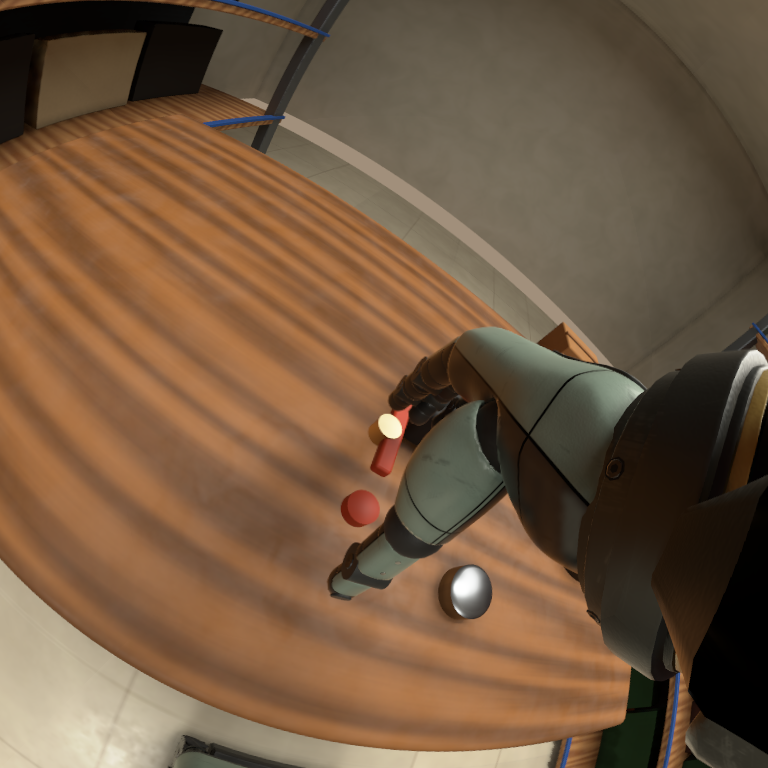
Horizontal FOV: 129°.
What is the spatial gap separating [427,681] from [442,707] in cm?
3.3

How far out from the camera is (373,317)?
16.28 inches

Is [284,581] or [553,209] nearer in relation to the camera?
[284,581]

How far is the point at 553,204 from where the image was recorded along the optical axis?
3.072 metres

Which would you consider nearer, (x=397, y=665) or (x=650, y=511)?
(x=650, y=511)

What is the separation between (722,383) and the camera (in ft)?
0.104

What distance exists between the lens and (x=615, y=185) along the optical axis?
2654 mm

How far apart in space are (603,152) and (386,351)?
3.909 meters

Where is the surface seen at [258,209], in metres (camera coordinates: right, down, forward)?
(-0.176, -0.245, 0.415)

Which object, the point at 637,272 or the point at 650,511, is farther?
the point at 637,272

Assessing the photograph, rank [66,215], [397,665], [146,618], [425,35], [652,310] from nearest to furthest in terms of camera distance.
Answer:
1. [146,618]
2. [397,665]
3. [66,215]
4. [425,35]
5. [652,310]

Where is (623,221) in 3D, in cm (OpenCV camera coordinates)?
(269.1, -182.6, 287.5)

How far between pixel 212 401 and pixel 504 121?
386.3 cm

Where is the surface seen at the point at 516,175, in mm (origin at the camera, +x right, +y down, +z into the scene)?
(1418, -2232, 2998)

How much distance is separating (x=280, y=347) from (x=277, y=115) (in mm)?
1524

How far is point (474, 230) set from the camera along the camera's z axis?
11.740 feet

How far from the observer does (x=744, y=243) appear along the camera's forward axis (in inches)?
88.63

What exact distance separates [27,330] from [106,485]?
6.30 inches

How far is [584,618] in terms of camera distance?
1.066 ft

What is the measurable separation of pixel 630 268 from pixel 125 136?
4.524m

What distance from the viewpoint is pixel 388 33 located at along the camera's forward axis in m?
2.213

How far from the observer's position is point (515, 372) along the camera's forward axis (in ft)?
0.280

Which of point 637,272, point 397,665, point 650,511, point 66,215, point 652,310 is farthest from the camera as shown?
point 652,310
